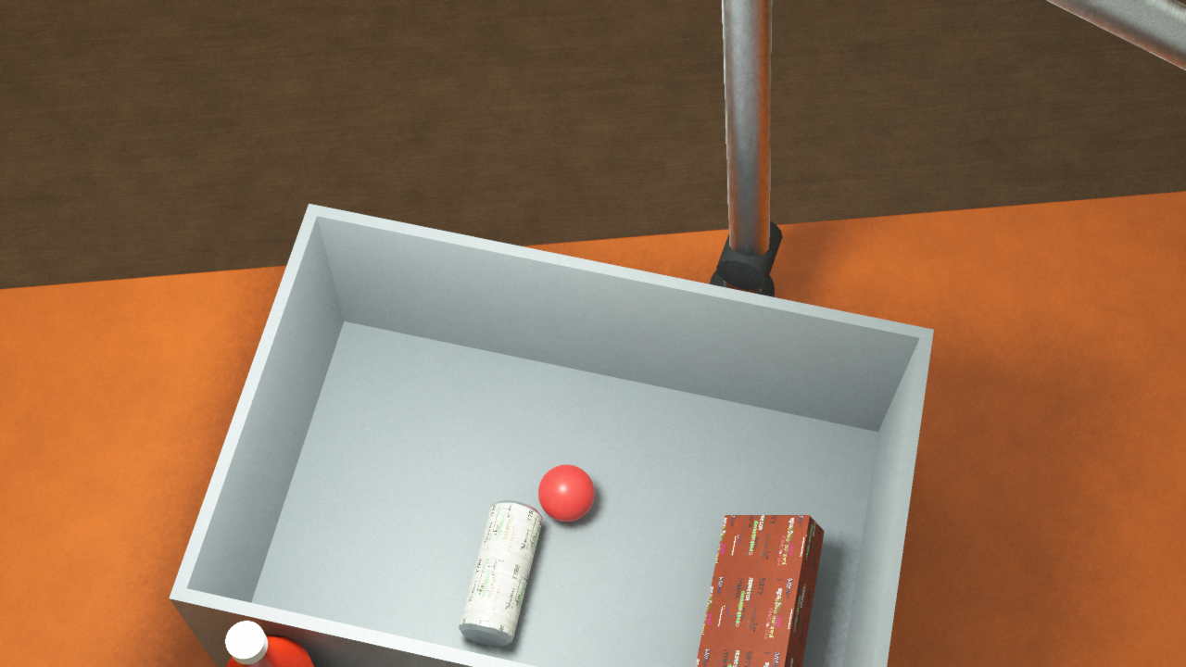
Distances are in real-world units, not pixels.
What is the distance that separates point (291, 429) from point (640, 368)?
0.36 m

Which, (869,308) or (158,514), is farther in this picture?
(869,308)

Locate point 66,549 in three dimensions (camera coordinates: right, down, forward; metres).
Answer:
(-0.525, 0.216, 1.606)

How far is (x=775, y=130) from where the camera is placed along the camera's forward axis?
260.1 centimetres

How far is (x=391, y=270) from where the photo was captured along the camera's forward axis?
5.240 feet

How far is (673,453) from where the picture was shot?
1662 mm

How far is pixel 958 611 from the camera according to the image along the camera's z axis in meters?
1.59

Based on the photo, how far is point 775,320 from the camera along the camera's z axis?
1.52 m

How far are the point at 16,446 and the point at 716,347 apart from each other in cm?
72.4

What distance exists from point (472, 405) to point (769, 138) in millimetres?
439

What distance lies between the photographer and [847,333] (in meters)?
1.51

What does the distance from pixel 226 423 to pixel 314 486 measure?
4.72 inches

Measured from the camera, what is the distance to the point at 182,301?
1735 mm

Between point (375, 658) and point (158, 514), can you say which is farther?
point (158, 514)

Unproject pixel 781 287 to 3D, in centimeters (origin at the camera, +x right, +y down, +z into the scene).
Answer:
(20.6, -5.0, 175.6)

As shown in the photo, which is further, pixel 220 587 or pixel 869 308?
pixel 869 308

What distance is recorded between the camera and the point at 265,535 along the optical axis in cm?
158.3
